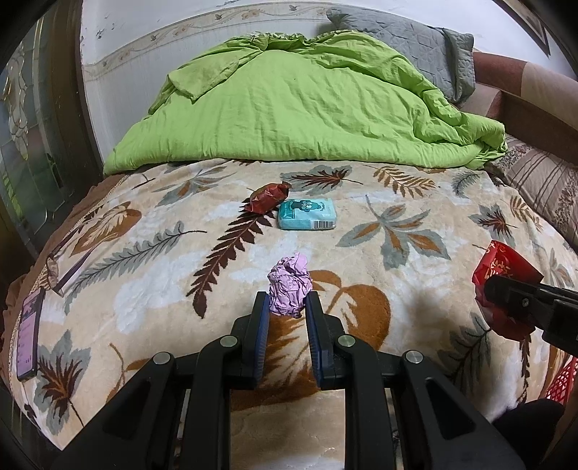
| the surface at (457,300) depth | 17.9cm |
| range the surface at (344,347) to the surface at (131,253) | 31.2cm |
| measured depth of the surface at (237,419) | 11.6cm |
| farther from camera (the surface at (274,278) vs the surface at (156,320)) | the surface at (156,320) |
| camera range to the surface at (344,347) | 7.5cm |
